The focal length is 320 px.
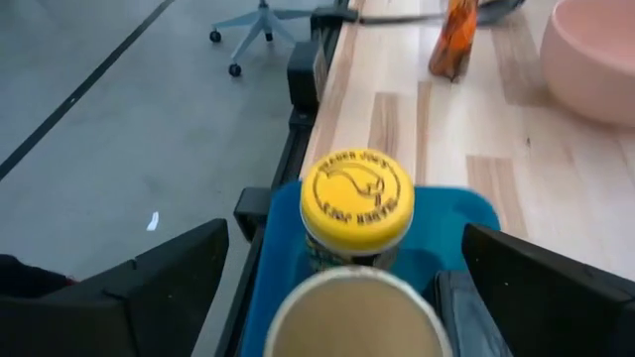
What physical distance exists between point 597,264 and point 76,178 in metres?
1.692

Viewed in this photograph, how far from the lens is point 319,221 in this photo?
13.1 centimetres

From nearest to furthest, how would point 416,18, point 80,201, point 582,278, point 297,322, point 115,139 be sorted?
point 582,278, point 297,322, point 416,18, point 80,201, point 115,139

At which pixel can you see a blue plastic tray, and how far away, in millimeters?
(443, 223), 196 millimeters

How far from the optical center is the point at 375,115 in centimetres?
32.3

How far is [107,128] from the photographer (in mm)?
1549

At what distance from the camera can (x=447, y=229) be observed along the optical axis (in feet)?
0.643

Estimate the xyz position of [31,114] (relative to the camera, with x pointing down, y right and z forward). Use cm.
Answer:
(-33.4, -146.6, 162.9)

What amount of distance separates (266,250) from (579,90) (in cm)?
29.1

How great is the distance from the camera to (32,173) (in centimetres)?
140.4

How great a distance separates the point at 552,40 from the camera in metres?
0.273

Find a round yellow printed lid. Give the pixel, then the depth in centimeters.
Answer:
(358, 198), 13.4 centimeters

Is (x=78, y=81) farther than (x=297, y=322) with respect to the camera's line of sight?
Yes

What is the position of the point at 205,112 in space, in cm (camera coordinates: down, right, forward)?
(-33.2, -55.4, 158.3)

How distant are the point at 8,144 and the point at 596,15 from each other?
6.921ft

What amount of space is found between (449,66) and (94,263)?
1310 mm

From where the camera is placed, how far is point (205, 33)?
2016 millimetres

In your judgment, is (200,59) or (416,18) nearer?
(416,18)

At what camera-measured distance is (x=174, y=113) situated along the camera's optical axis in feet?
5.223
